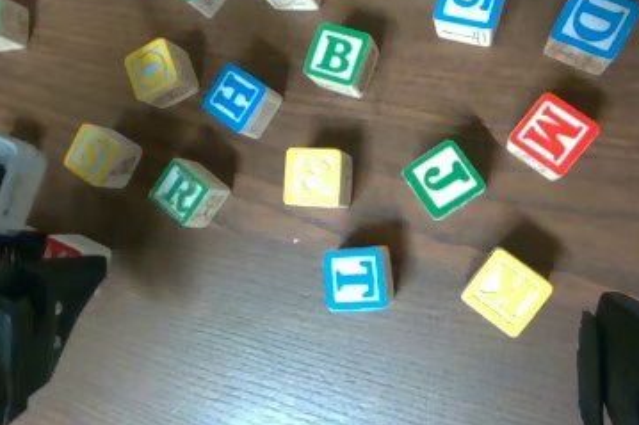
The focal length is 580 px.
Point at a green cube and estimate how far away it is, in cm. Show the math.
Location: (447, 184)
Opposite edges: (427, 154), (462, 206)
Apparent size = √((462 − 427)² + (206 − 154)²) = 63 px
Actual size ≈ 3.0 cm
Distance = focal length × actual size / apparent size = 580 × 3.0 / 63 = 27.6 cm
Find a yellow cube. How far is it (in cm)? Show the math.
Location: (506, 294)
Opposite edges: (487, 319), (526, 266)
Apparent size = √((526 − 487)² + (319 − 266)²) = 66 px
Actual size ≈ 3.1 cm
Distance = focal length × actual size / apparent size = 580 × 3.1 / 66 = 27.2 cm
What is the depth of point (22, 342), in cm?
25.6
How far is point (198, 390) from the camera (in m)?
0.343
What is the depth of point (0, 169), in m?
0.252
